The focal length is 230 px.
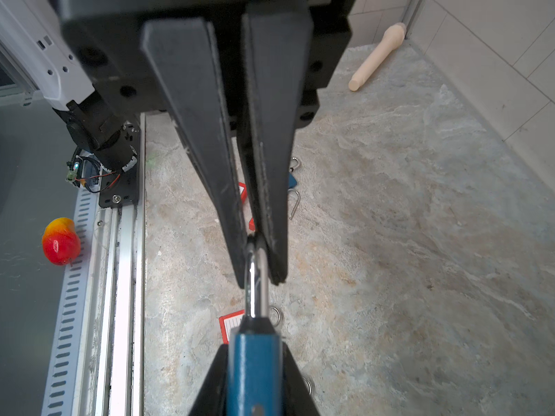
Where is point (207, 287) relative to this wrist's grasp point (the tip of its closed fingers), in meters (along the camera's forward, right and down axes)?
(0.261, -0.098, 0.061)

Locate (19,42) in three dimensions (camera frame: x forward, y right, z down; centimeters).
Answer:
(24.7, -29.8, -18.1)

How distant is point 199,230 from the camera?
39.8 cm

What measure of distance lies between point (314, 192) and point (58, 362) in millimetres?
469

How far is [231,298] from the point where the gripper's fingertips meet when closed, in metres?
0.273

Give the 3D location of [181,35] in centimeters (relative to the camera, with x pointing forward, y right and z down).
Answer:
(6.3, -2.6, -4.3)

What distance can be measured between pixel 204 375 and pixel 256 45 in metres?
0.353

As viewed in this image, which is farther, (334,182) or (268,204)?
(334,182)

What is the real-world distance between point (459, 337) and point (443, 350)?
3.0 cm

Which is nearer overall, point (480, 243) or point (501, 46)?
point (480, 243)

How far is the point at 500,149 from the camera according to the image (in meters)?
0.529

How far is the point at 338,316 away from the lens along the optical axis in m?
0.347

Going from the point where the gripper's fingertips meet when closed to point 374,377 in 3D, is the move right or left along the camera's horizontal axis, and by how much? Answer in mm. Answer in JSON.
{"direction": "right", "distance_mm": 140}

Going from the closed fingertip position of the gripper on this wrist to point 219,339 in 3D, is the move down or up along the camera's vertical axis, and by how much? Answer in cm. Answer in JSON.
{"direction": "down", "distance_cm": 12.0}

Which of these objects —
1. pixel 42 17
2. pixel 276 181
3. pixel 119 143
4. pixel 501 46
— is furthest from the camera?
pixel 501 46

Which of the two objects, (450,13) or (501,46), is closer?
(501,46)

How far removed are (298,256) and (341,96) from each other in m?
0.394

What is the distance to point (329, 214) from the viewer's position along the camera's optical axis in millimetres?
431

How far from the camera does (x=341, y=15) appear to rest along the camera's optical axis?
0.333ft

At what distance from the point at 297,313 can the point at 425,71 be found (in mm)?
635

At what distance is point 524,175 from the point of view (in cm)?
50.0

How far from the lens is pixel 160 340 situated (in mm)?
309

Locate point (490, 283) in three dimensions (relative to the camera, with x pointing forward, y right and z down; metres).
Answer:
(0.392, 0.317, 0.108)

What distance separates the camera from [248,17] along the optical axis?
0.223 feet

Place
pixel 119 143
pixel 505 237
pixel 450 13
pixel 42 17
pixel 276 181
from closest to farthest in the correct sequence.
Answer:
1. pixel 276 181
2. pixel 42 17
3. pixel 119 143
4. pixel 505 237
5. pixel 450 13

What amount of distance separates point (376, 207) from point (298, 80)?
0.408m

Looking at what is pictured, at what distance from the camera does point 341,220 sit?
0.427m
